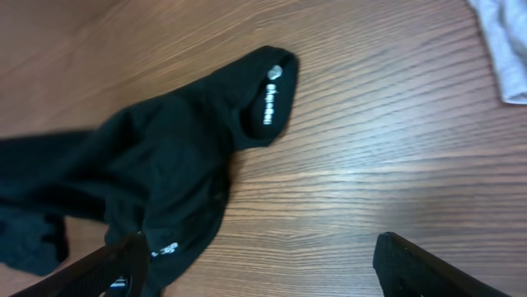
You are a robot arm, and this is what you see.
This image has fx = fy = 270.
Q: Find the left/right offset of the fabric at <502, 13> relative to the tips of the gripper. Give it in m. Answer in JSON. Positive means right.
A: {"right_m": 0.201}
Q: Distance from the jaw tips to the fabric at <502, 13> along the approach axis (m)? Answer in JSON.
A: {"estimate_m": 0.179}
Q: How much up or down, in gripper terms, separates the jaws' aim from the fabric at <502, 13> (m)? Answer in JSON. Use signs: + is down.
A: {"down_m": -0.081}
